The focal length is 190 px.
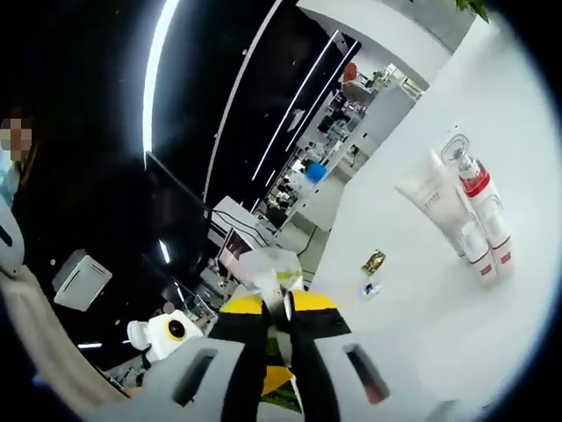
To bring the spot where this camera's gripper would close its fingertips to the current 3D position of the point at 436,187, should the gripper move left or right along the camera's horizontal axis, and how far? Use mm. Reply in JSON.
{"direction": "right", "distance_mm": 149}

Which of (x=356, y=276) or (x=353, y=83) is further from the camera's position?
(x=353, y=83)

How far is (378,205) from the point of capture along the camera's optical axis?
57.6 cm

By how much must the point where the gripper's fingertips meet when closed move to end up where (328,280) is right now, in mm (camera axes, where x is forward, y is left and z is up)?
(437, -151, -175)

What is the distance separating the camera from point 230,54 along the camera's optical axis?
1.783 metres

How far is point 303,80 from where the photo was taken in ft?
12.222

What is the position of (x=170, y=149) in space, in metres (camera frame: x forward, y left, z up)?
(2.273, 1.596, 0.885)

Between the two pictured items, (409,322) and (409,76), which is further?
(409,76)

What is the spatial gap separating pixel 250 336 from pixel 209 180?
162.68 inches

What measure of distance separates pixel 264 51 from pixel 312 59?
1.763m

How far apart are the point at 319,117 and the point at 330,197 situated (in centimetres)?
337.7

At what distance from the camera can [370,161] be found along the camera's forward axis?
0.967 metres

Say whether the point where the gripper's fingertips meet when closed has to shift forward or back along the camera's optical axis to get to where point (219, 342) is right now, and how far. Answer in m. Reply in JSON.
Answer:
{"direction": "back", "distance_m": 0.071}

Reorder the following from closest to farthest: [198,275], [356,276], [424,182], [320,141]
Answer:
[424,182]
[356,276]
[198,275]
[320,141]

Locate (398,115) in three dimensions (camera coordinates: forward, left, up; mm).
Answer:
(889, -759, 605)

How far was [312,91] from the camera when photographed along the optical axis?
453.6 centimetres

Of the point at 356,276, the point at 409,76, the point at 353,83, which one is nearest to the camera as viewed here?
the point at 356,276

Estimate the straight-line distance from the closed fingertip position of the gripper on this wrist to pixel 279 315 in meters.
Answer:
0.037

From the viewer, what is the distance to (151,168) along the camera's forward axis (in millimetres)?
571

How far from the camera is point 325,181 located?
8.888 feet

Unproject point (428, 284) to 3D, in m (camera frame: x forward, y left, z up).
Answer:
(0.209, -0.241, -0.121)

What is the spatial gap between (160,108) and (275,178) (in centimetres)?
451.5

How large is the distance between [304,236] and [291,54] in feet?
12.490

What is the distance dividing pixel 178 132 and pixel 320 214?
2.580 metres

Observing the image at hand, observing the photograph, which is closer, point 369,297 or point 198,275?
point 369,297

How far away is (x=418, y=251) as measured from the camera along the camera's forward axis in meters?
0.281

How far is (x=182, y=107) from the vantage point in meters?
1.899
